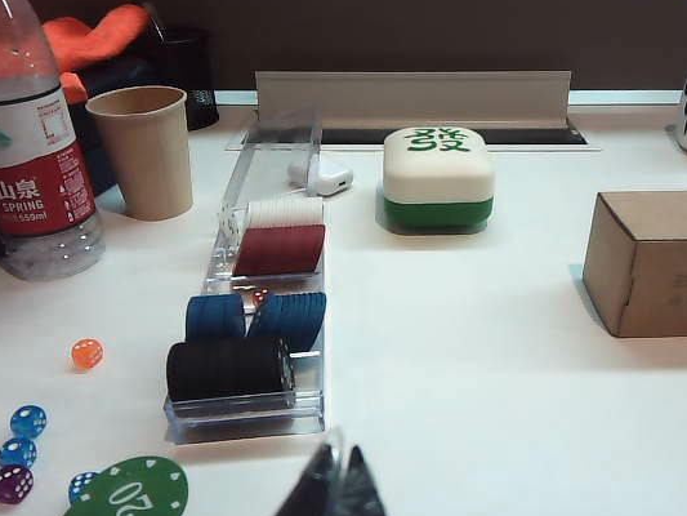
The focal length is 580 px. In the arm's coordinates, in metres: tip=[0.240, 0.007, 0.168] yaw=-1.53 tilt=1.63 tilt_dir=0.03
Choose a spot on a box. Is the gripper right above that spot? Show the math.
Box: at (681, 262)
Spot straight below the gripper: below the picture
Gap right in the picture ~ 0.165 m
Gap up in the picture ~ 0.220 m
Picture right, in the arm's axes = (cos(yaw), sin(yaw)) = (cos(-1.53), sin(-1.53)) = (0.041, -0.999)
Picture up, in the arm's axes = (-sin(yaw), cos(yaw)) = (0.999, 0.041)
Move = gap right * picture right + gap up * picture up = 0.165 * (0.041, -0.999) + 0.220 * (0.999, 0.041) = (0.227, -0.156) m
Target = tip + move = (0.240, 0.007) + (0.227, -0.156) = (0.467, -0.149) m
Distance to move = sqrt(0.227**2 + (-0.156)**2) = 0.275 m
Lined up (within 0.02 m)? 0.275 >= 0.02, so no
